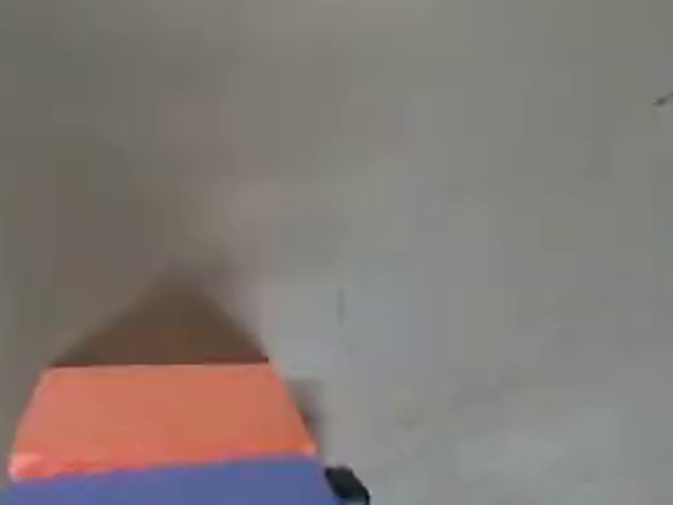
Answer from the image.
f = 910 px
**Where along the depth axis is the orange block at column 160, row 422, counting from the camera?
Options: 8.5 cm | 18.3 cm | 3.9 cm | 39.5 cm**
18.3 cm

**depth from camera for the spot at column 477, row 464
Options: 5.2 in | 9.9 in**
9.9 in

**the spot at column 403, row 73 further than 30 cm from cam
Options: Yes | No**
No

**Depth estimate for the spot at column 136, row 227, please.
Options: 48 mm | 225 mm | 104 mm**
225 mm

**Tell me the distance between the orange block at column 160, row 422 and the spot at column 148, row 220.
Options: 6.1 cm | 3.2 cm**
6.1 cm

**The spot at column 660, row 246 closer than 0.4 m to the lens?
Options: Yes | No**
Yes

